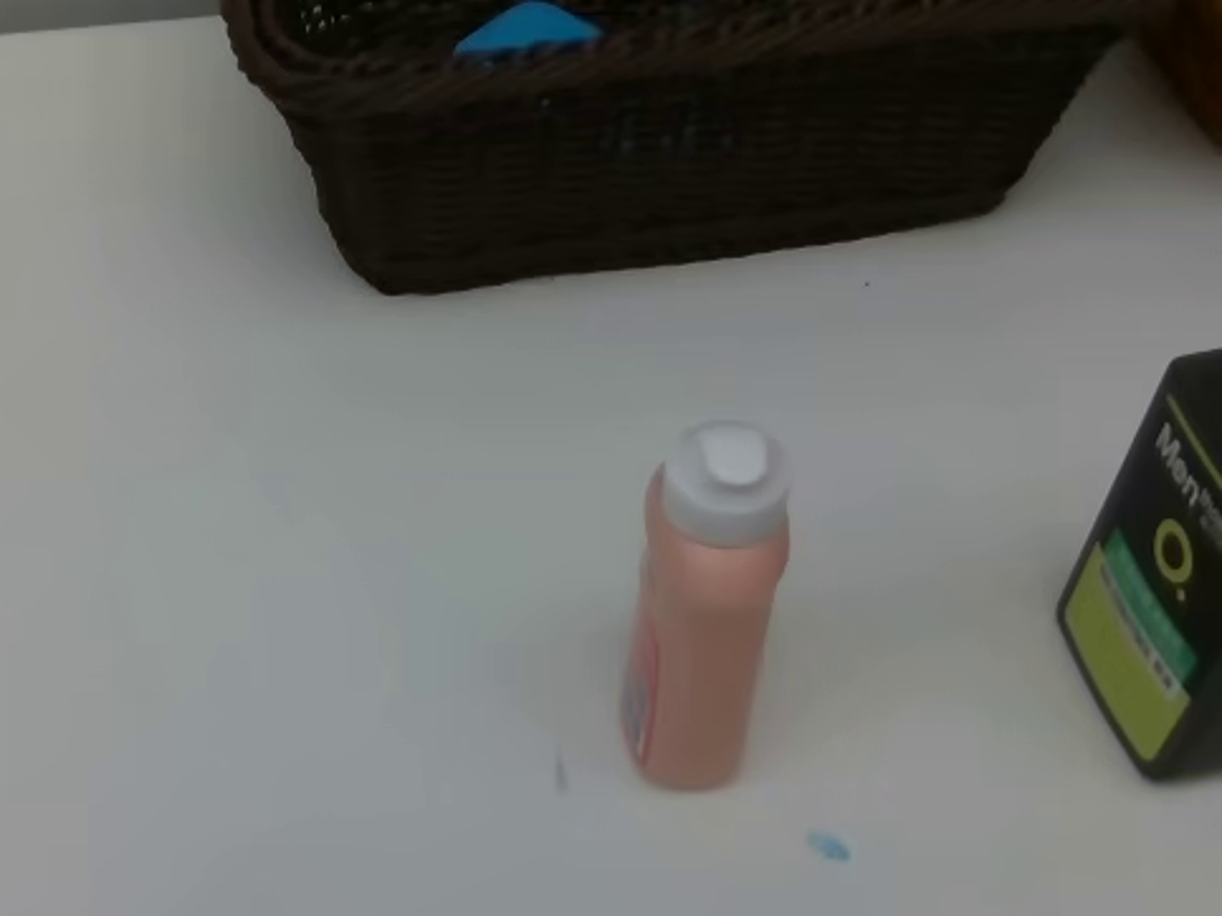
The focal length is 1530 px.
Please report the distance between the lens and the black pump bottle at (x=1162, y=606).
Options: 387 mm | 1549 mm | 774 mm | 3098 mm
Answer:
387 mm
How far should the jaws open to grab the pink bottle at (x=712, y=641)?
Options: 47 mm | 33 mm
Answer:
33 mm
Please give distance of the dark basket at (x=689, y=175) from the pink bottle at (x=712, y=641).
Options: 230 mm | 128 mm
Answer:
230 mm
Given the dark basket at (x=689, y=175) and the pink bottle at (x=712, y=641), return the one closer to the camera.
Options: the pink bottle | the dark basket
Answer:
the pink bottle
